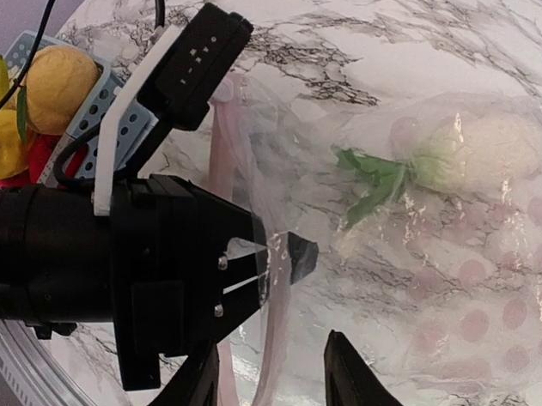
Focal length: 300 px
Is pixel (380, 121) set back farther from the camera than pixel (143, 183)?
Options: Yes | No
Yes
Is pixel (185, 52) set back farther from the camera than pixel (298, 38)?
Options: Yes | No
No
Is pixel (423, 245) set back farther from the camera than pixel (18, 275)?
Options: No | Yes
Yes
